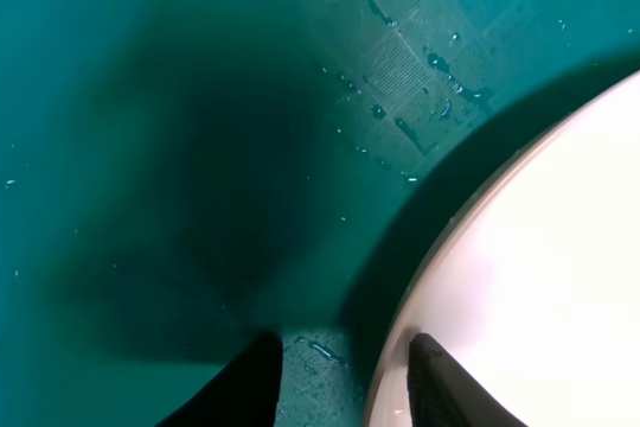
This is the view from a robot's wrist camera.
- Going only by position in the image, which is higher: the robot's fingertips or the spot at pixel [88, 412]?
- In the image, the robot's fingertips appear higher than the spot at pixel [88, 412].
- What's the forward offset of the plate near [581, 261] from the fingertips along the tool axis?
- Approx. 0.4 inches.
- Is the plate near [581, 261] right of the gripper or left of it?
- Right, as far as I can tell.
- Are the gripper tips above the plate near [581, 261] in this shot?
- No.
